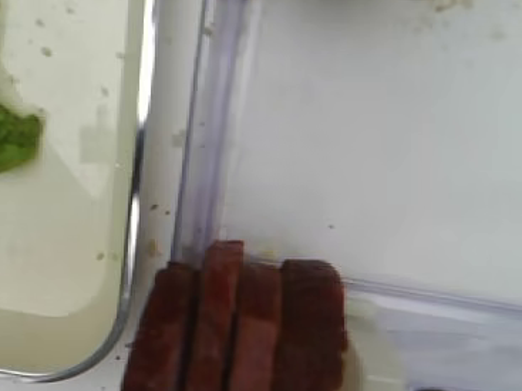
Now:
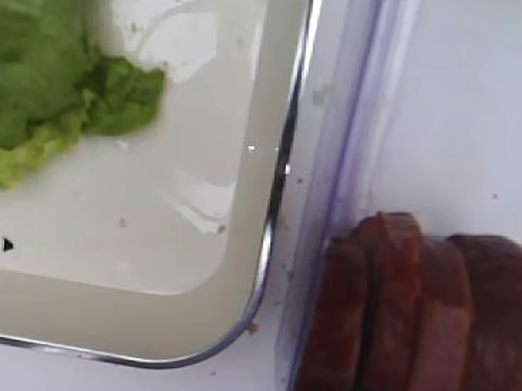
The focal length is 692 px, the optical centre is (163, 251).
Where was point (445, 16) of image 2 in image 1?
[277, 71]
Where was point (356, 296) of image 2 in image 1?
[177, 311]
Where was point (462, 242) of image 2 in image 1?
[287, 266]
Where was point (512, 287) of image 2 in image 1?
[317, 304]
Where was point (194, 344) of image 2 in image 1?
[72, 360]
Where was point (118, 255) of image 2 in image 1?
[10, 279]
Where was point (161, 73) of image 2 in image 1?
[35, 118]
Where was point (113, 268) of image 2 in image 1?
[5, 291]
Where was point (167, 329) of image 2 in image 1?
[51, 346]
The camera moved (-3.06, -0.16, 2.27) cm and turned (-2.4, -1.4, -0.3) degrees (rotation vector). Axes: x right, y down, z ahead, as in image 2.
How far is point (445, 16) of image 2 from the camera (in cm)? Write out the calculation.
In image 1: (277, 71)
Lens distortion: small
Without the rotation = (277, 71) rotated by (2.4, 1.4, 0.3) degrees = (297, 39)
Parallax in x = 297 - 445 = -148 px
Pixels from centre = 297 - 163 = 134 px
Depth = (focal length × move right - pixels from centre × move ahead) / parallax = (692 × (-3.06) - 134 × 2.27) / (-148) = (-2117.52 - 304.18) / (-148) = -2421.7 / (-148) = 16.4 cm
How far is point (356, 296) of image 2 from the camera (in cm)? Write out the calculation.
In image 1: (177, 311)
Lens distortion: small
Without the rotation = (177, 311) rotated by (2.4, 1.4, 0.3) degrees = (194, 282)
Parallax in x = 194 - 356 = -162 px
Pixels from centre = 194 - 163 = 31 px
Depth = (focal length × move right - pixels from centre × move ahead) / parallax = (692 × (-3.06) - 31 × 2.27) / (-162) = (-2117.52 - 70.37) / (-162) = -2187.89 / (-162) = 13.5 cm
